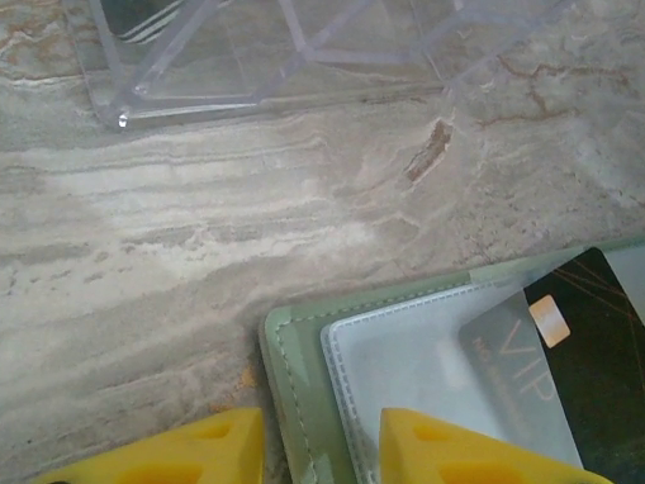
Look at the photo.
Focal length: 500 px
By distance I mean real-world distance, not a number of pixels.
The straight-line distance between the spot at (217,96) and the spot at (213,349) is 0.057 m.
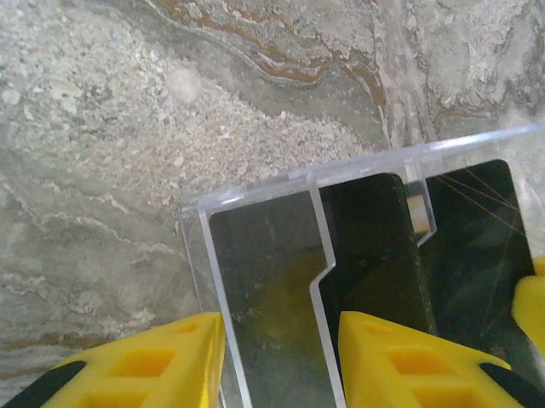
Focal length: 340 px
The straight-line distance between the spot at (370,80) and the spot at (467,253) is 0.099 m.
